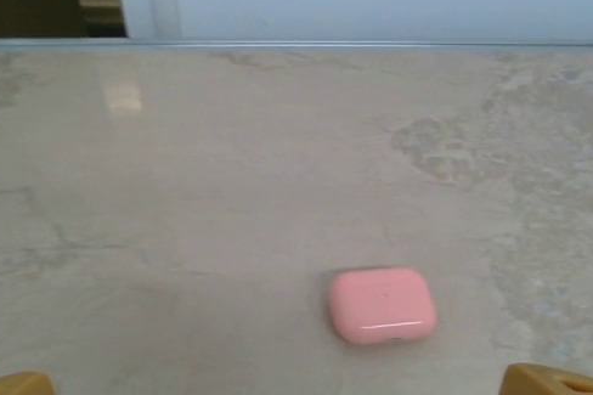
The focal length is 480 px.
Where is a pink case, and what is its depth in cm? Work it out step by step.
Position in the image: (383, 304)
Endpoints: (328, 309), (432, 302)
Size in the image = sqrt((432 - 328)**2 + (309 - 302)**2) = 104 px
Actual size ~ 6.1 cm
Depth = focal length * actual size / size in the image = 480 * 6.1 / 104 = 28.2 cm
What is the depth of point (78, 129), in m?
0.396
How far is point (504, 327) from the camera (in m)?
0.284
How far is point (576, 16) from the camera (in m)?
0.577
